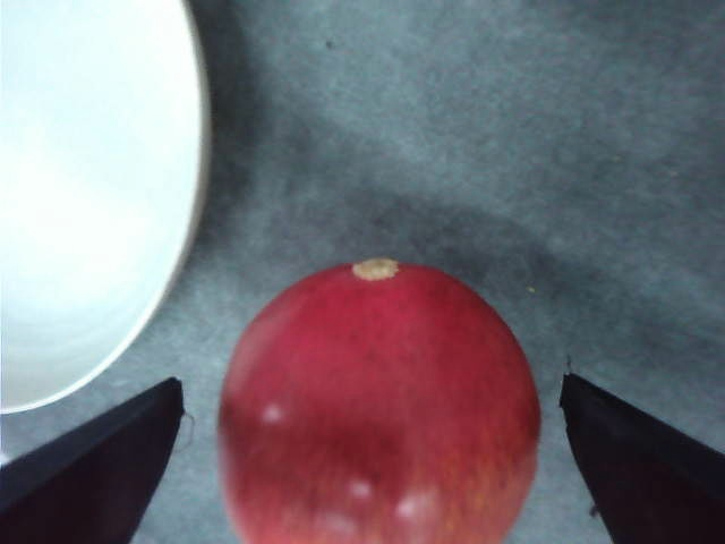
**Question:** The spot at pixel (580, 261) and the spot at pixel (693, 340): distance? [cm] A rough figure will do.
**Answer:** roughly 4cm

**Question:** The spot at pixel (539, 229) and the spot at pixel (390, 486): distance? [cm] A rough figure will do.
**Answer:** roughly 9cm

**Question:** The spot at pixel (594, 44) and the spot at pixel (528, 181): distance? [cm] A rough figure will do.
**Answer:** roughly 4cm

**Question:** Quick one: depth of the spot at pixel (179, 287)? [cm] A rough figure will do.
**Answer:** roughly 19cm

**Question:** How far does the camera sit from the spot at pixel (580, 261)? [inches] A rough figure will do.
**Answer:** roughly 6in

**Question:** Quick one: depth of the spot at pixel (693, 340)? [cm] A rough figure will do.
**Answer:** roughly 14cm

